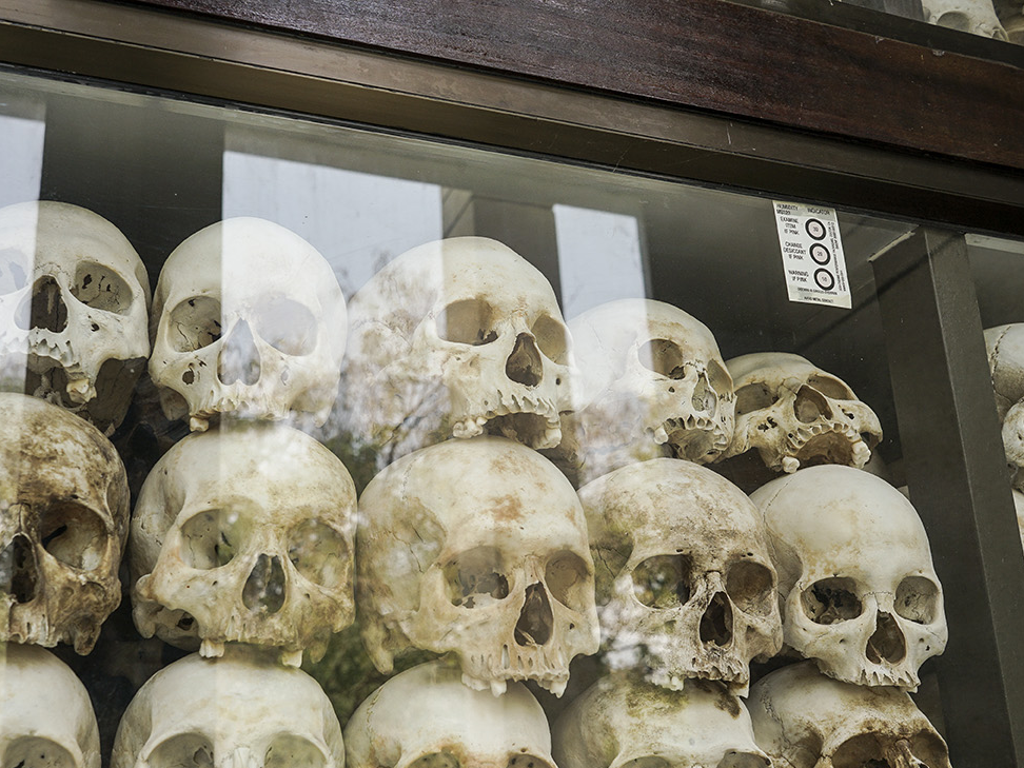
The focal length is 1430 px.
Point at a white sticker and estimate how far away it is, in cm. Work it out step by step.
Location: (811, 255)
Endpoints: (795, 203), (830, 303)
Span in pixels = sqrt((830 - 795)**2 + (303 - 203)**2) = 106 px
Real span ~ 6.7 cm
Distance = focal length * real span / span in pixels = 1430 * 6.7 / 106 = 90.4 cm
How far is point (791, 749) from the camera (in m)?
0.870
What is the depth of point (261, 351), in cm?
79.7
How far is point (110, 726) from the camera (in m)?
0.751
